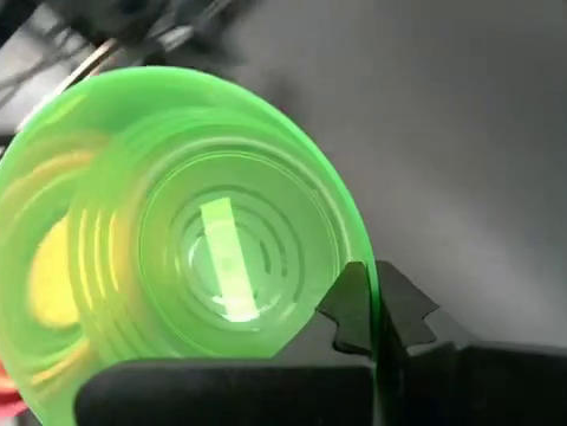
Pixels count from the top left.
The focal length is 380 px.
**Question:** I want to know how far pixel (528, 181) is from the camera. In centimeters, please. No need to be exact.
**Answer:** 30 centimeters.

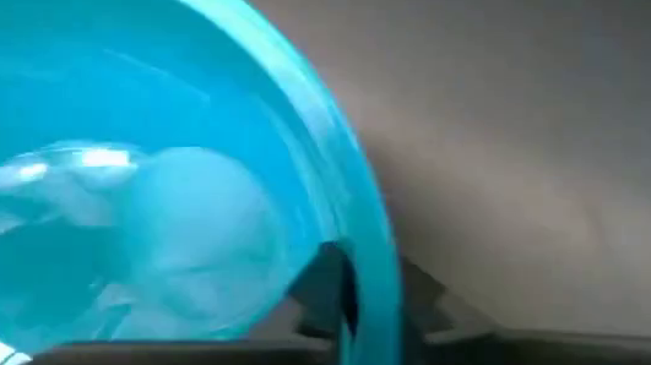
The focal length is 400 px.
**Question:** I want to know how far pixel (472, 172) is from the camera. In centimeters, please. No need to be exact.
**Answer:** 17 centimeters.

